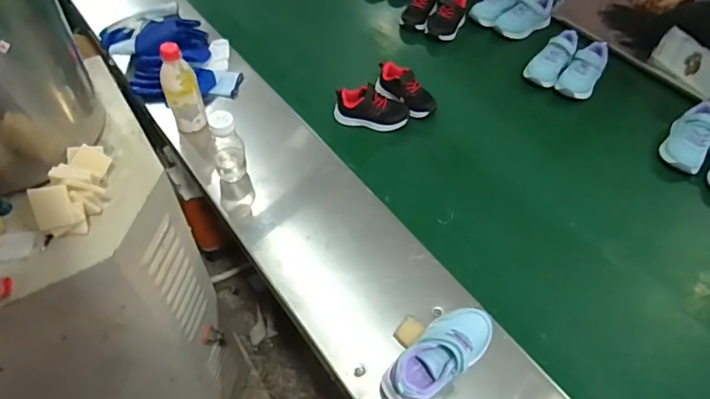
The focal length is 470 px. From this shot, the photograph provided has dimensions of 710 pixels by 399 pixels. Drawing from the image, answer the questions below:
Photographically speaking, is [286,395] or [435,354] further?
[286,395]

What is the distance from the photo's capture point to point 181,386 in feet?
2.961

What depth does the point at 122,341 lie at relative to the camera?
0.686 metres

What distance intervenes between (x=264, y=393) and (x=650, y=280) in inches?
37.67

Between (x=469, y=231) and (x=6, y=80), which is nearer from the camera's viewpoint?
(x=6, y=80)

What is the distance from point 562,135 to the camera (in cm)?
106.4

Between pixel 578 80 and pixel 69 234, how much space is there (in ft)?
3.384

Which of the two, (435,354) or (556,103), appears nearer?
(435,354)

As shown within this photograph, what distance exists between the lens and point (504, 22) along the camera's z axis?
3.943 feet

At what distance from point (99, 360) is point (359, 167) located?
536mm

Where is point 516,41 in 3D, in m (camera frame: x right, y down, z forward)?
(0.409, -0.401, 1.204)

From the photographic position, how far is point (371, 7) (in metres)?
1.276

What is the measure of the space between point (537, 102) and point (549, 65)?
8.4 cm

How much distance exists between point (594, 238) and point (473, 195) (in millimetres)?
231

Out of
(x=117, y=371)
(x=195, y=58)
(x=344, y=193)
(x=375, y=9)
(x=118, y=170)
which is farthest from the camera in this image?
(x=375, y=9)

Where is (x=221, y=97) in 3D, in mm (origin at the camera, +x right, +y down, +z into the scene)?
(-282, -216, 1000)

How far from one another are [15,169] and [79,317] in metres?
0.204

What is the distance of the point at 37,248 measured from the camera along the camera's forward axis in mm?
564

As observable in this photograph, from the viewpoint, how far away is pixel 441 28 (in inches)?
46.69

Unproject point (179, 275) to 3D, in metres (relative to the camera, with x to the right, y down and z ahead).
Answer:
(-0.278, 0.121, 0.753)

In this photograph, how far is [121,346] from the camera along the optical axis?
0.690 m

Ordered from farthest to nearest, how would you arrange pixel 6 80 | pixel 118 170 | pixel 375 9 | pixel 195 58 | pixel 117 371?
1. pixel 375 9
2. pixel 195 58
3. pixel 117 371
4. pixel 118 170
5. pixel 6 80

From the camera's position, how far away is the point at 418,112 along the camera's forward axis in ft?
3.238
